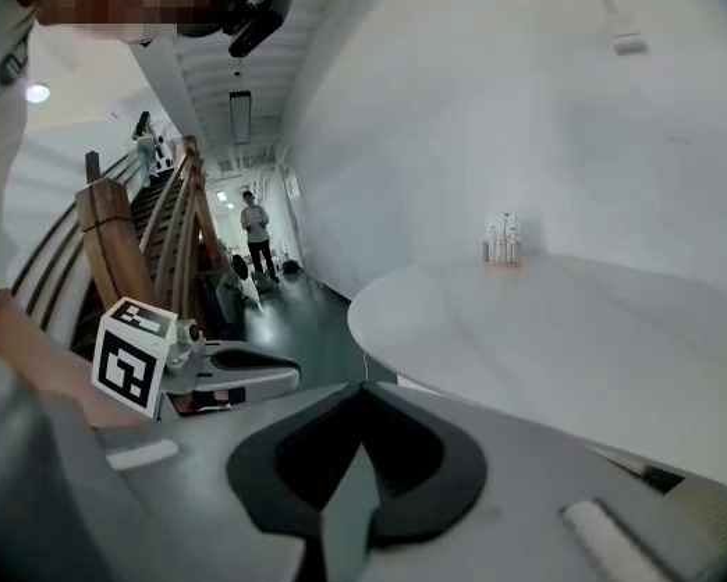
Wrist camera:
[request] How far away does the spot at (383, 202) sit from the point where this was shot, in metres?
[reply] Close to 1.184 metres.
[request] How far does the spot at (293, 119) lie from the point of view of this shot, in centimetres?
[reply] Roughly 203.8 centimetres.
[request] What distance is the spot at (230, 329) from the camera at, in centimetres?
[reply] Roughly 196.3 centimetres.
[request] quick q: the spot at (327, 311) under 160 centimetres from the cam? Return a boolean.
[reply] False
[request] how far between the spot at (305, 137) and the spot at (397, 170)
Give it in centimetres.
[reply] Roughly 158.7 centimetres.
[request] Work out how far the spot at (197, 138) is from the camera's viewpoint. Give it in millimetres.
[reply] 1989 millimetres or so.
